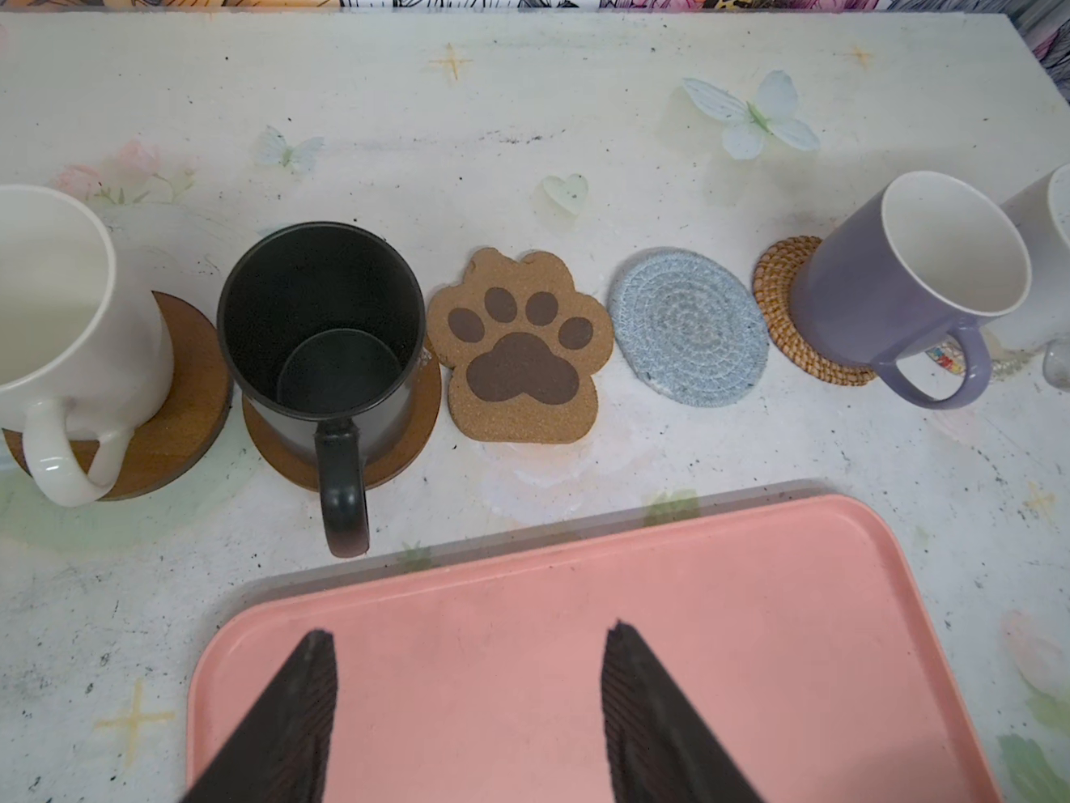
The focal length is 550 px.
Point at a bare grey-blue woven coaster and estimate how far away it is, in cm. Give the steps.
Pixel: (687, 325)
Edges: (644, 250), (733, 404)
Apparent size = sqrt((733 - 644)^2 + (404 - 250)^2) = 178 px
Real size: about 11.1 cm
Depth = focal length * real size / apparent size = 550 * 11.1 / 178 = 34.3 cm
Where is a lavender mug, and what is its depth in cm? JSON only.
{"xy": [908, 288], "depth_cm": 28.7}
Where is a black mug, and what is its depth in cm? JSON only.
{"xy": [320, 337], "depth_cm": 30.2}
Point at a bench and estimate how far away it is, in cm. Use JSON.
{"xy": [304, 103], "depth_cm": 38.8}
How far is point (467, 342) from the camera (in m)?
0.329
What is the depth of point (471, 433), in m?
0.310
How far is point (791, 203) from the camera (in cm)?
41.6
